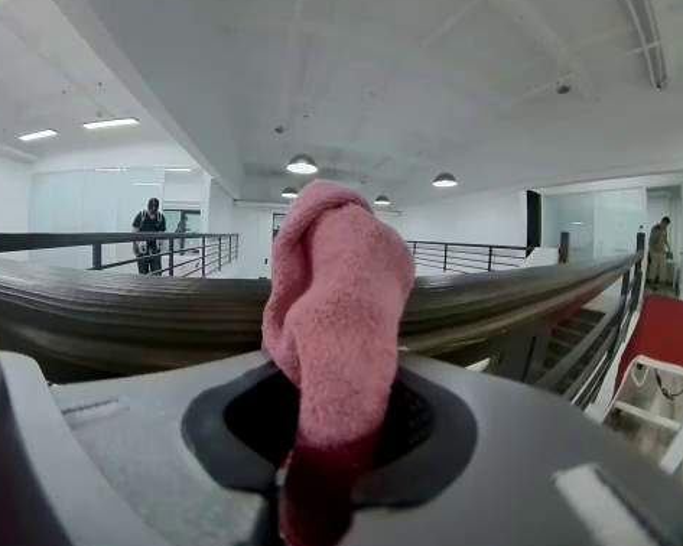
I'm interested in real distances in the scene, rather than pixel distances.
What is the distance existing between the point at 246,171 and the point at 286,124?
2.94m

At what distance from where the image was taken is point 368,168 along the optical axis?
6123 millimetres

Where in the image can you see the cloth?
[335,288]

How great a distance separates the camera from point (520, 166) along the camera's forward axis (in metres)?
3.26

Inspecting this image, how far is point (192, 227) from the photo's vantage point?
20.838ft

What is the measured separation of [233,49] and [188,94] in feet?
3.86

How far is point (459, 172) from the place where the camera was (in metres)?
4.70

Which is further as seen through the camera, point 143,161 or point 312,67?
point 143,161

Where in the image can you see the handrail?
[83,302]

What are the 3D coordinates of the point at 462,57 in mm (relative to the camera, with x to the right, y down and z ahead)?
(1716, -2834, 1869)

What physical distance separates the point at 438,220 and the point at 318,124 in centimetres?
433.5

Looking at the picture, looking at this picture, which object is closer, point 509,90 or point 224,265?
point 509,90

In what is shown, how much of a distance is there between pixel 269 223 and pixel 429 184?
524.5 centimetres

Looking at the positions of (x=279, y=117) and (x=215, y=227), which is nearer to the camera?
(x=279, y=117)

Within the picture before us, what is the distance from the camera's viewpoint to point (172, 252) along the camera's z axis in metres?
2.10

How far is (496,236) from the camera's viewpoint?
4386mm

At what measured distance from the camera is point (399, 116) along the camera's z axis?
11.652 feet

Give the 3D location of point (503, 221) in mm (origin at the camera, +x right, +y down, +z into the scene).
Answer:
(3656, -1035, 4198)

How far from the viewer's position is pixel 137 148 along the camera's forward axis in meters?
3.15
